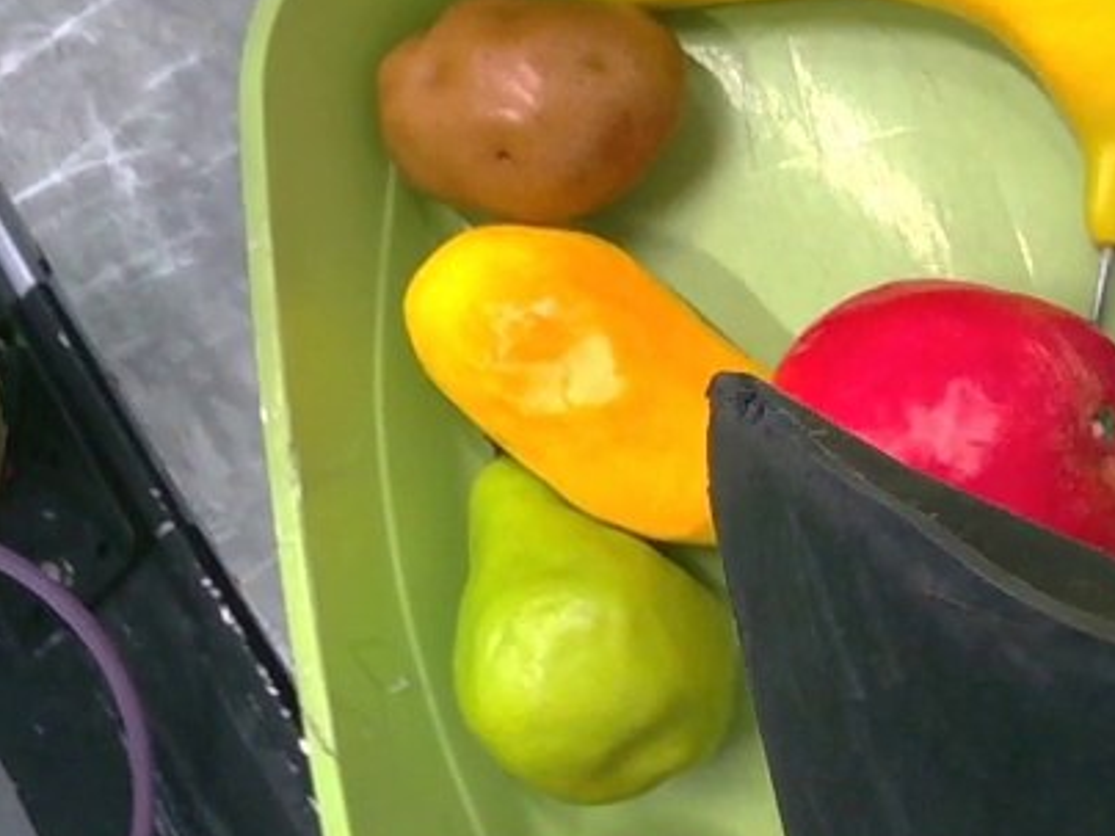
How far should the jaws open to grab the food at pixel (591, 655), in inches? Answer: Something like 2.8 inches.
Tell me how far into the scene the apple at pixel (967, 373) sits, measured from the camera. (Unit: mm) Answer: 243 millimeters, roughly.
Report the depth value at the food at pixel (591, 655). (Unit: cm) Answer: Close to 27.8 centimeters.
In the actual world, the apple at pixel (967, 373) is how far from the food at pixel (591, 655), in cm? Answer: Somewhere around 10.5 centimeters.
